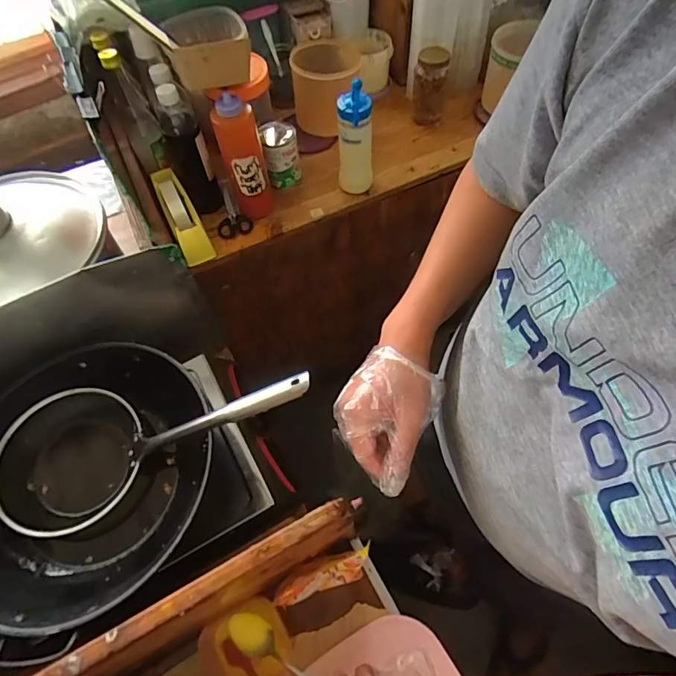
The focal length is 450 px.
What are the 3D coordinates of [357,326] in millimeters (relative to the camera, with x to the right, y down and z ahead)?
(54, -32, 1241)

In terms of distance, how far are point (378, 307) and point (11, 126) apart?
2068 millimetres

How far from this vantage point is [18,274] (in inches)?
27.93

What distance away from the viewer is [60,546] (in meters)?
0.583

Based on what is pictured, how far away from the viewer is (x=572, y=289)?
0.267 meters

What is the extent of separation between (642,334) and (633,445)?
0.217 ft

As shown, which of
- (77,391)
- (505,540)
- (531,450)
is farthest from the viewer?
(77,391)

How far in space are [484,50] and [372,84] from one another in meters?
0.262

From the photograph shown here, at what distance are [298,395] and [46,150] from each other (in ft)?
8.348

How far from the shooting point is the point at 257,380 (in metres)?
1.215

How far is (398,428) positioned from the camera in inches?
16.07

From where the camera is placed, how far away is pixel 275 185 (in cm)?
90.8

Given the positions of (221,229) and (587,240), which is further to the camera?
(221,229)

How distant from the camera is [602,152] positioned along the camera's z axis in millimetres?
234

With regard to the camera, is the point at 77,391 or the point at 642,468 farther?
the point at 77,391

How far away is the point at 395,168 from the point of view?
94.1 cm

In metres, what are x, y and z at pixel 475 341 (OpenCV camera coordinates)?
(0.122, 0.003, 0.402)

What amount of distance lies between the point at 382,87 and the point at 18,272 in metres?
0.832

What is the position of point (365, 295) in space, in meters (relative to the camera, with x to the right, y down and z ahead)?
(0.069, -0.109, 1.160)

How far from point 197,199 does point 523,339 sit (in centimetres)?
73.6

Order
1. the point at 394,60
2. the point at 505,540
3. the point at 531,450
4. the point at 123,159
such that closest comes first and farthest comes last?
the point at 531,450 → the point at 505,540 → the point at 123,159 → the point at 394,60

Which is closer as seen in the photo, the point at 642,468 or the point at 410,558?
the point at 642,468

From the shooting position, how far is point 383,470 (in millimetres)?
420
